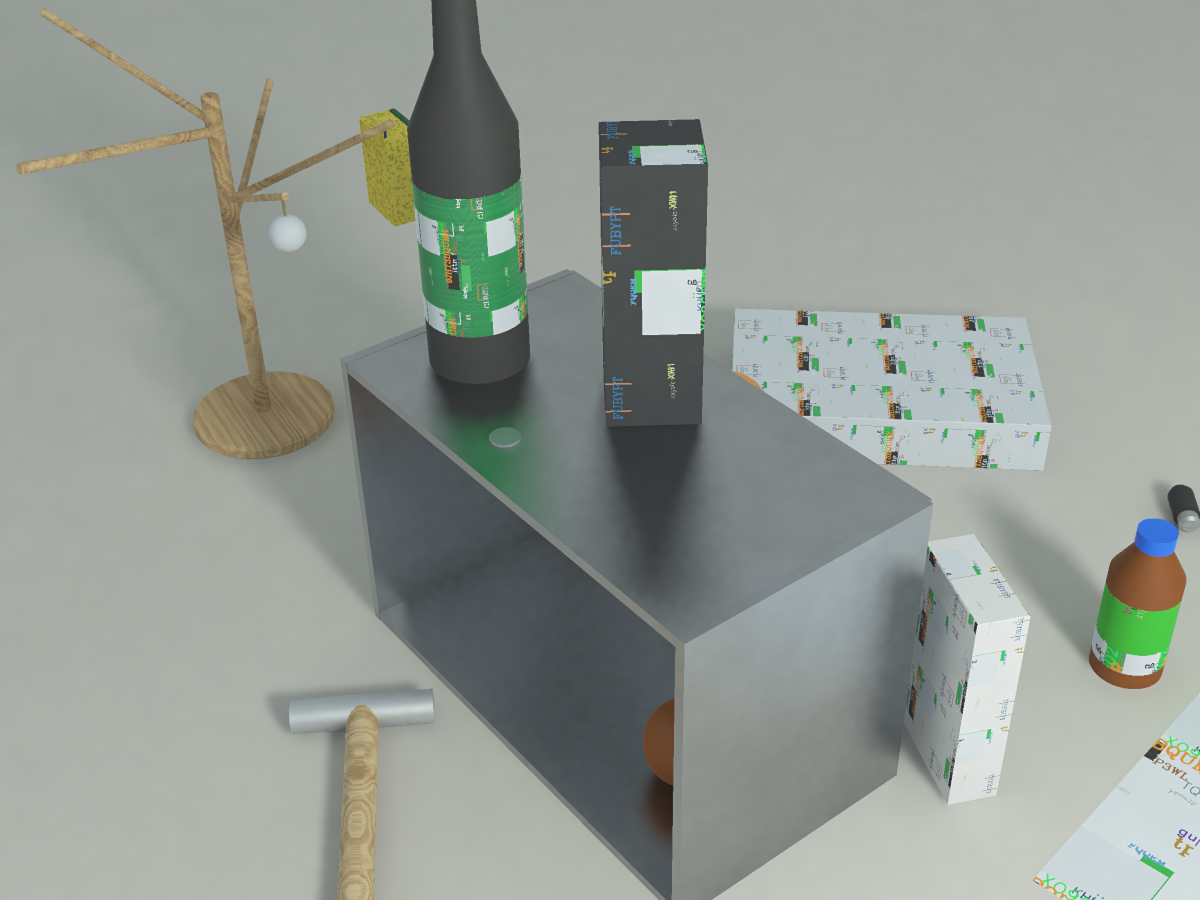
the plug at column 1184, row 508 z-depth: 1.41 meters
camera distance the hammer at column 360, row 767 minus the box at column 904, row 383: -0.35 meters
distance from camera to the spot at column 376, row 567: 1.30 meters
